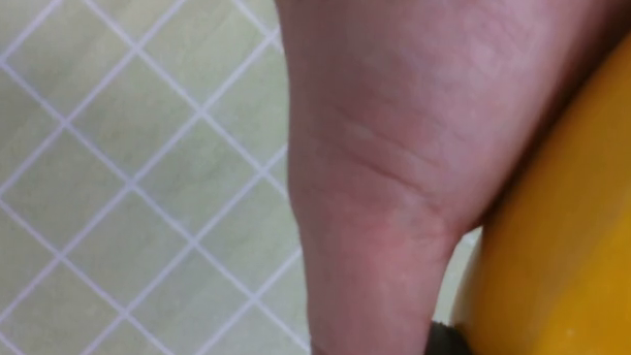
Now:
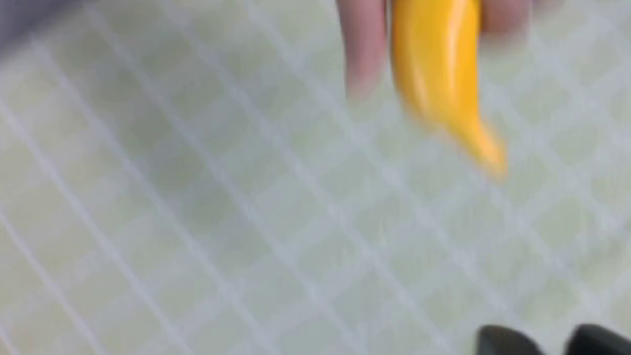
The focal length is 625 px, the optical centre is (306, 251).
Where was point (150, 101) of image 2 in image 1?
[17, 245]
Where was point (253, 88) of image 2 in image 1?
[171, 205]
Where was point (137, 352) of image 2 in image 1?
out of view
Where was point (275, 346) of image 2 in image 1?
out of view
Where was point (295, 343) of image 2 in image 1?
out of view
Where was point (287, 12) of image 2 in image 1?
[203, 80]
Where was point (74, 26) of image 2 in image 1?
out of view
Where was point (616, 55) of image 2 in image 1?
out of view
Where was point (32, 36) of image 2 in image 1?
out of view
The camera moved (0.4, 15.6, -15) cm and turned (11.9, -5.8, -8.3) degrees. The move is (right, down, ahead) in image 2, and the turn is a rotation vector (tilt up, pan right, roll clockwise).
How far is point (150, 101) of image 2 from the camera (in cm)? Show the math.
Match in image 1: (17, 245)
Lens distortion: small
Corrected for the turn = (17, 245) rotated by (-11.9, 5.8, 8.3) degrees = (82, 337)
Disparity in y = 337 - 101 = 236 px
Pixels from centre = 337 - 251 = 86 px
Depth = (focal length * move down - pixels from centre * move ahead) / disparity = (625 * 15.6 - 86 * (-15)) / 236 = (9750 - (-1290)) / 236 = 11040 / 236 = 46.8 cm
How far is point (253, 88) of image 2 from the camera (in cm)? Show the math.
Match in image 1: (171, 205)
Lens distortion: small
Corrected for the turn = (171, 205) rotated by (-11.9, 5.8, 8.3) degrees = (234, 320)
Disparity in y = 320 - 88 = 232 px
Pixels from centre = 320 - 251 = 69 px
Depth = (focal length * move down - pixels from centre * move ahead) / disparity = (625 * 15.6 - 69 * (-15)) / 232 = (9750 - (-1035)) / 232 = 10785 / 232 = 46.5 cm
